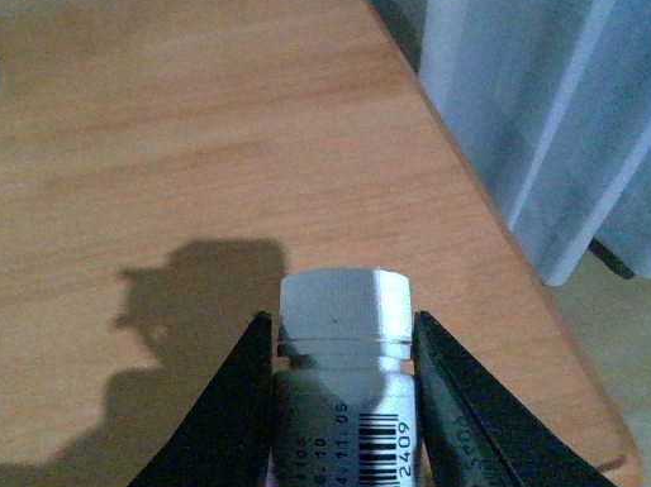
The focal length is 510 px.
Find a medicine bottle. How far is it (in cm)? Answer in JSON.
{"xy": [345, 450], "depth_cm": 7.9}
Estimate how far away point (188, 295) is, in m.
0.202
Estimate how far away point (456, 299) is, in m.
0.197
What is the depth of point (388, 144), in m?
0.257
